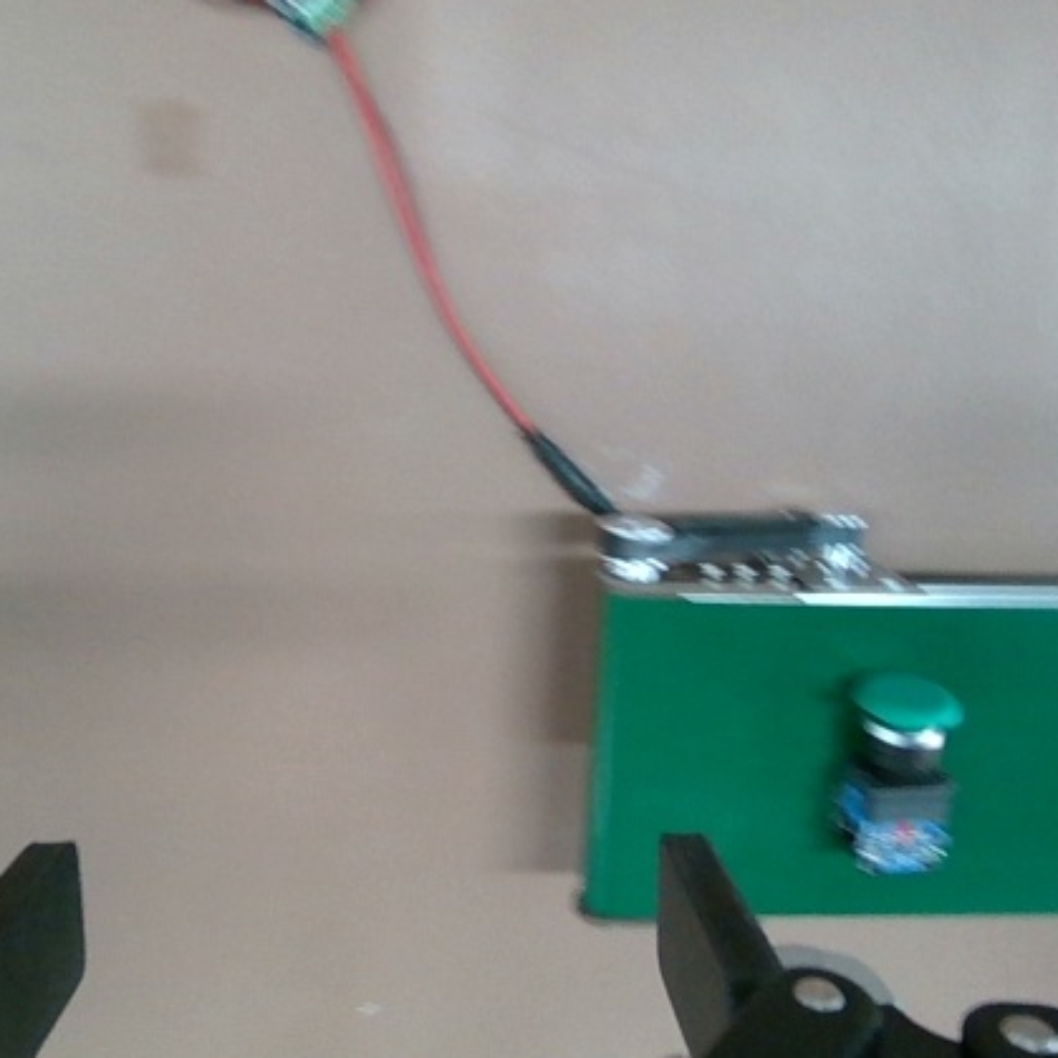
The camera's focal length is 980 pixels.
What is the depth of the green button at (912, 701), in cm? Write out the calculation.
Actual span ≈ 4.4 cm
Endpoints: (857, 701), (958, 701)
Span in pixels = 958 − 857 = 101 px
Distance from the camera = focal length × actual span ÷ span in pixels = 980 × 4.4 ÷ 101 = 42.7 cm
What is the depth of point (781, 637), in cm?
40.5
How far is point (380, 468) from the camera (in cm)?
45.2
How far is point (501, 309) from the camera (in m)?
0.440
